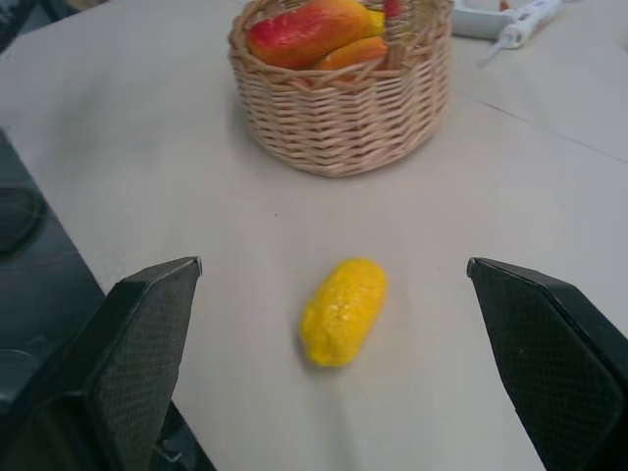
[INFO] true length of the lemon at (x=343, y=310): 7.5 centimetres
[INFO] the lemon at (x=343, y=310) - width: 4.1 centimetres
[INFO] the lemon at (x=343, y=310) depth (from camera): 23.1 centimetres
